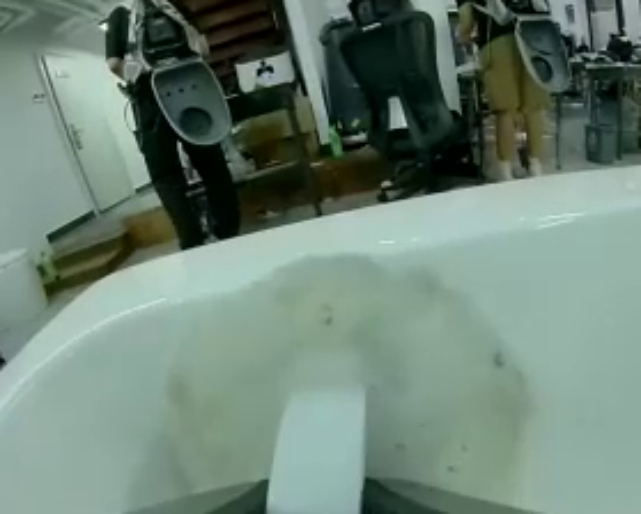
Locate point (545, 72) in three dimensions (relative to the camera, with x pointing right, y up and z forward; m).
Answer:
(1.274, 1.097, 1.733)

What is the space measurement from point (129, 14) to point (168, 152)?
0.75m

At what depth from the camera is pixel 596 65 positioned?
7.492 ft

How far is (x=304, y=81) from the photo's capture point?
2.61 metres

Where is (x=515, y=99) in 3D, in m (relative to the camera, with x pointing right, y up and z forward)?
(1.171, 0.983, 1.920)

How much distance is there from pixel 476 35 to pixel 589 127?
47.30 inches

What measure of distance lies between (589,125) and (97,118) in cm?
504.9

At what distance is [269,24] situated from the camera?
11.736ft

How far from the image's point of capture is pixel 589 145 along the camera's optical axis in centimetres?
235.8

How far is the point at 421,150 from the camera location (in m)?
1.68

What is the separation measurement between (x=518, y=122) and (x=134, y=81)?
224.8cm

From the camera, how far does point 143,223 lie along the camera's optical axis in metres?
2.66

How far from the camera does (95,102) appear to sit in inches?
148.86

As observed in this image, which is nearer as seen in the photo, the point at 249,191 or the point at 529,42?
the point at 529,42

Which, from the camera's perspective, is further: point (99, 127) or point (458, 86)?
point (99, 127)

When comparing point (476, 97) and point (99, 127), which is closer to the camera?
point (476, 97)

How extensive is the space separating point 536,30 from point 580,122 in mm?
1278

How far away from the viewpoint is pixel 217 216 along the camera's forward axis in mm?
2036

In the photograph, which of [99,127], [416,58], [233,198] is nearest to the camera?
[416,58]

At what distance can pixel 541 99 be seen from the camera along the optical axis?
1.88 meters

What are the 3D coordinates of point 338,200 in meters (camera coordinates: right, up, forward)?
(0.134, 0.415, 2.557)

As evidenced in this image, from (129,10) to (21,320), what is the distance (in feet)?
6.53

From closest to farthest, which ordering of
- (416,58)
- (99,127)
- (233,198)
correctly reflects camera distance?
(416,58), (233,198), (99,127)
